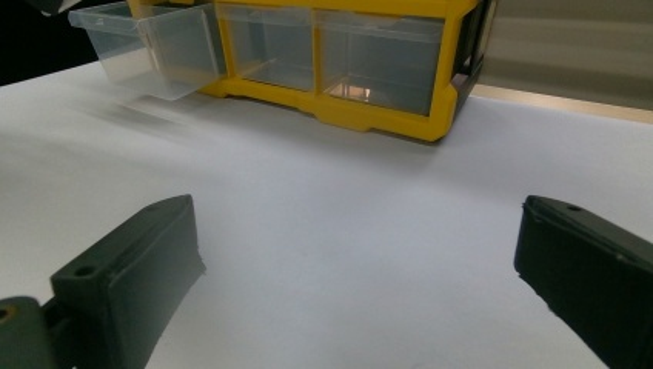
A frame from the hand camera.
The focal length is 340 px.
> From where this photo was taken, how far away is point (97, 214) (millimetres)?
245
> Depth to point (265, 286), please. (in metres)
0.192
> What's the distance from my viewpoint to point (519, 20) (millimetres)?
856
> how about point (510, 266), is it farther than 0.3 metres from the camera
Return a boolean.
False
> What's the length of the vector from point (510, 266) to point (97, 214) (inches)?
11.1
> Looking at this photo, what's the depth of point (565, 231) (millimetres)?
72
